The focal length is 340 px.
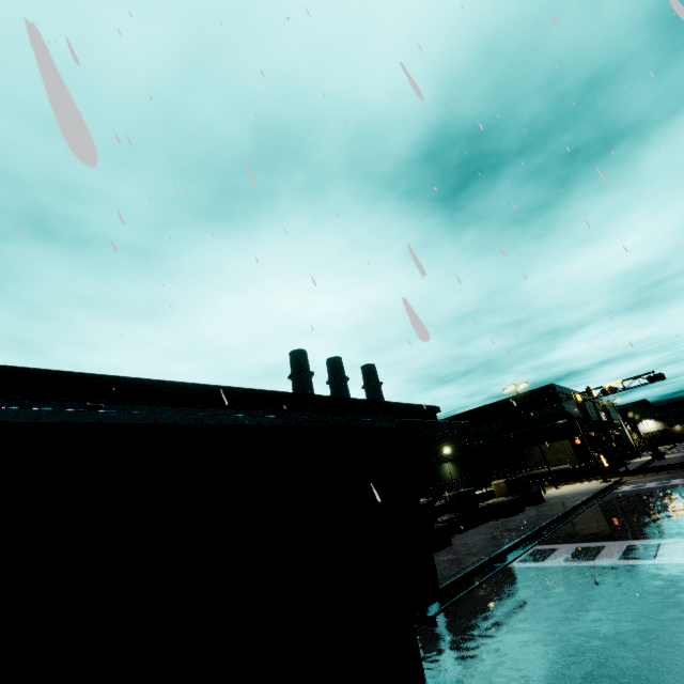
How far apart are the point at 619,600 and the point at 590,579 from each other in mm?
1560

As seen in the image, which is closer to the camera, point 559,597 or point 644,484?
point 559,597

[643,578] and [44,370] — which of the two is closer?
[643,578]

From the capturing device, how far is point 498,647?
5.96 m

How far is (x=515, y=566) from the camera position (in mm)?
10508

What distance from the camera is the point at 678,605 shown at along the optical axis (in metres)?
6.17

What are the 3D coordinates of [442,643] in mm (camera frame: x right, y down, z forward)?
(1911, 5714, 6473)

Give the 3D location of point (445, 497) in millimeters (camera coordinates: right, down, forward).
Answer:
(5631, 8490, 18672)

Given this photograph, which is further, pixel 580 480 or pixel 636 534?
pixel 580 480

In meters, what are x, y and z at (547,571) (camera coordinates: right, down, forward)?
(5.72, 6.37, 9.51)

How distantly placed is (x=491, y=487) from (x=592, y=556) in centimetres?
1629

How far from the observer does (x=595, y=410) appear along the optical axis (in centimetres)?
5634

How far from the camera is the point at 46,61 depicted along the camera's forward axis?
1.19 ft

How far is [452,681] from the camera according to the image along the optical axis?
17.1 feet

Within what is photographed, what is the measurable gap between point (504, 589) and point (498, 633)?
8.89 feet

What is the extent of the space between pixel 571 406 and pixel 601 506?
103ft

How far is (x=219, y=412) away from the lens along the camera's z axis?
4.25 meters

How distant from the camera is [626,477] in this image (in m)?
29.9

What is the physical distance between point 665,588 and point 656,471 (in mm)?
29270

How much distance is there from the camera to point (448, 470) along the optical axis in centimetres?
2364

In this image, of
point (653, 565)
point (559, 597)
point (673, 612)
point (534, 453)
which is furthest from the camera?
point (534, 453)

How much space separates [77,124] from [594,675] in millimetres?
7471

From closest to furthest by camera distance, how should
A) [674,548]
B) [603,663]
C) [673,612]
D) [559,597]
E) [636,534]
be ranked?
1. [603,663]
2. [673,612]
3. [559,597]
4. [674,548]
5. [636,534]
